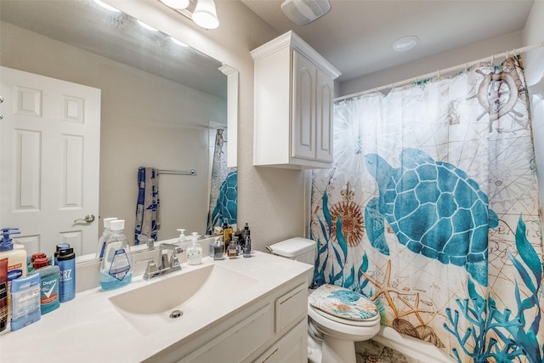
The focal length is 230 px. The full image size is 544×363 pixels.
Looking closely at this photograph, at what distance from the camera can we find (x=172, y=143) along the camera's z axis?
1.11 metres

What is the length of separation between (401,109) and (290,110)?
3.00 ft

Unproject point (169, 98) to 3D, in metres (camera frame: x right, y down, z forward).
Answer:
(-0.50, -0.40, 1.09)

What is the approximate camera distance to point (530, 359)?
1.26 m

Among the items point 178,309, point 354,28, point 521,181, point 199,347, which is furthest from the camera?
point 354,28

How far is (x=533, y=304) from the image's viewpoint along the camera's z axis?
1.26 metres

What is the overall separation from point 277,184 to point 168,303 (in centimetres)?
100

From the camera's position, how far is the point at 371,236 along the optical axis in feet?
5.64

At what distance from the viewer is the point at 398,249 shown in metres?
1.62

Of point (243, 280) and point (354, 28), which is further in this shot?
point (354, 28)

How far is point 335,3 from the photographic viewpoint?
4.65 feet

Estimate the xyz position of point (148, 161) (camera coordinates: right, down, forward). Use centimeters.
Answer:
(-56, -9, 102)

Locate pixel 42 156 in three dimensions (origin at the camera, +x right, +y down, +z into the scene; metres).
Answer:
(-0.75, -0.08, 0.74)

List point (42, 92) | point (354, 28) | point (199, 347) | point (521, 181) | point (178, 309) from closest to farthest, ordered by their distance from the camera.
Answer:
point (199, 347)
point (42, 92)
point (178, 309)
point (521, 181)
point (354, 28)

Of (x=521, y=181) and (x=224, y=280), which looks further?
(x=521, y=181)

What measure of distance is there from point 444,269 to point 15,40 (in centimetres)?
229

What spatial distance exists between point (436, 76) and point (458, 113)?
0.29m

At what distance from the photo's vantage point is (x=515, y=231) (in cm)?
133

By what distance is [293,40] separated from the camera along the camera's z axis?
4.22 feet

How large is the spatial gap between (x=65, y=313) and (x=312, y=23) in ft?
6.50

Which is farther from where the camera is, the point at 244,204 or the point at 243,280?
the point at 244,204

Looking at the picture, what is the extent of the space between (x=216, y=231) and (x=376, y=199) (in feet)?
3.91

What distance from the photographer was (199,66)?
1.22m
